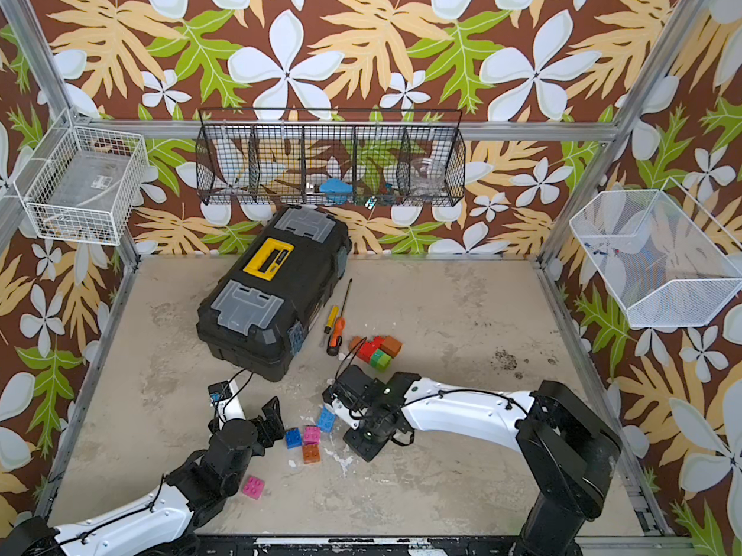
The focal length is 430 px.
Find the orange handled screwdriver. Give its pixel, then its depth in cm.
(337, 330), 106.0 cm
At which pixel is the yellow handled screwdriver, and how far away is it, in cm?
(333, 314), 109.2 cm
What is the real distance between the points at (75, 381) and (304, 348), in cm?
53.2
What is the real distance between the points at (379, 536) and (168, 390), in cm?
53.5
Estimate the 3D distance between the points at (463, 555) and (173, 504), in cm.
52.1
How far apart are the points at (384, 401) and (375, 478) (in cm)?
28.9
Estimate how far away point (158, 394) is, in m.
0.966
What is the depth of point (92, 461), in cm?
87.6
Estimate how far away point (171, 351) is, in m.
1.033
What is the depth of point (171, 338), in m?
1.061
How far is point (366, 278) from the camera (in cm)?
118.2
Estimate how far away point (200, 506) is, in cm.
61.3
